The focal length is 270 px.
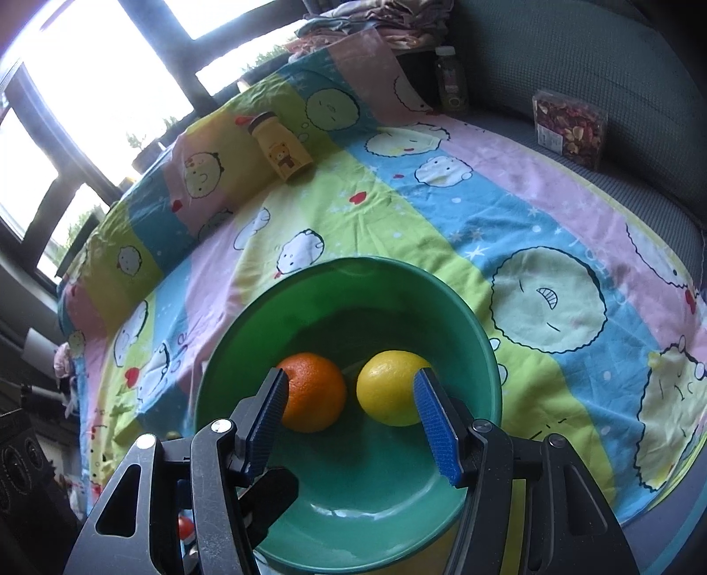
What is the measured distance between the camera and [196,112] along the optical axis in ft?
2.679

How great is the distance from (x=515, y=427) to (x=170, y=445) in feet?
0.649

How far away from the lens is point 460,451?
0.067 metres

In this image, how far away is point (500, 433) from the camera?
6.9cm

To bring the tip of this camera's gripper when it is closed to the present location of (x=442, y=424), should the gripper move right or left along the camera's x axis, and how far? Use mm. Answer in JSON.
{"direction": "right", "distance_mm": 29}

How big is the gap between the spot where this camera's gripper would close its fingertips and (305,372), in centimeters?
6.9

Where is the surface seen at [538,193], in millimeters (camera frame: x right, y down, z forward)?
(233, -136, 261)

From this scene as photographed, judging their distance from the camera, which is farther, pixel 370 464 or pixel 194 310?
pixel 194 310

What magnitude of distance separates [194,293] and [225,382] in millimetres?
246

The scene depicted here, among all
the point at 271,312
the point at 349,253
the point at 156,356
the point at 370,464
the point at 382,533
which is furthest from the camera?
the point at 156,356

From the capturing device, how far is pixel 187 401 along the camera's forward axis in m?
0.271

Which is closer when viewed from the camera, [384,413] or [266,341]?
[384,413]

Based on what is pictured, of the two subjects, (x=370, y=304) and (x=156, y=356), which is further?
(x=156, y=356)

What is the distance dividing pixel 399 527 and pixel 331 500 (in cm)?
6.4

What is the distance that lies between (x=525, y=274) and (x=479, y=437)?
0.202 meters

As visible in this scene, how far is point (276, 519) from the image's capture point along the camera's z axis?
0.075 m

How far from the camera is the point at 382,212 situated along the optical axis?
0.322 meters

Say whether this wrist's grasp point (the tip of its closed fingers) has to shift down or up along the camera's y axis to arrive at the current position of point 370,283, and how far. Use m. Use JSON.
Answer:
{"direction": "up", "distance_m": 0.051}

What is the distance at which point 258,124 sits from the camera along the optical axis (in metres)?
0.396

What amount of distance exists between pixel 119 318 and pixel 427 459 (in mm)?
718

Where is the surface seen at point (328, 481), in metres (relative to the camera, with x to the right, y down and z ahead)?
(-0.018, 0.139, 0.179)

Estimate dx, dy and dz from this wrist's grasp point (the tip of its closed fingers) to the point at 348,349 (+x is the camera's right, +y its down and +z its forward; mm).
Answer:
(-3, 3, 104)

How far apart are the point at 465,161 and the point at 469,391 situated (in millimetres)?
330

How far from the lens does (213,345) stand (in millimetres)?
280

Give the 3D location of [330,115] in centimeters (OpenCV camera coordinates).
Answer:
(-4.2, -38.4, 46.4)

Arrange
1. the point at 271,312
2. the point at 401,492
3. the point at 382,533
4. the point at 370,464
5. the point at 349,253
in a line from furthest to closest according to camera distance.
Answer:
the point at 349,253 → the point at 271,312 → the point at 370,464 → the point at 401,492 → the point at 382,533

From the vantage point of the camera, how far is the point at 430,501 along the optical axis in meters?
0.130
